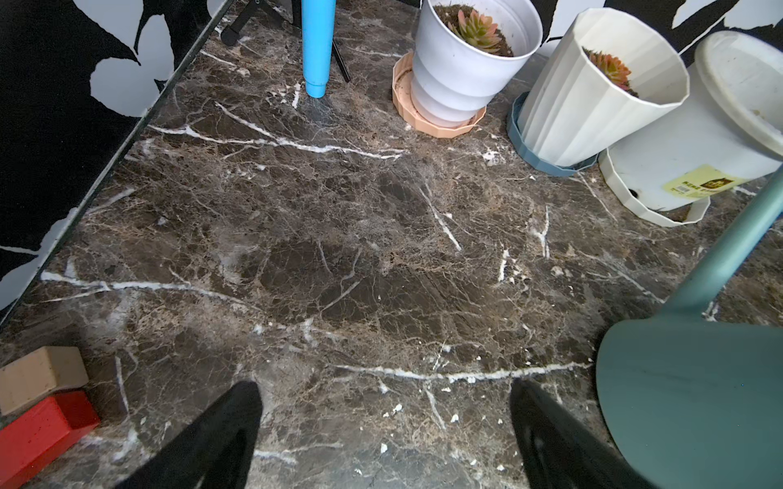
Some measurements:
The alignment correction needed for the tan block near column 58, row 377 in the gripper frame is 23.0 cm left and 8.2 cm down.
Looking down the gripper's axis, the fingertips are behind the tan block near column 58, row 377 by 6.8 cm.
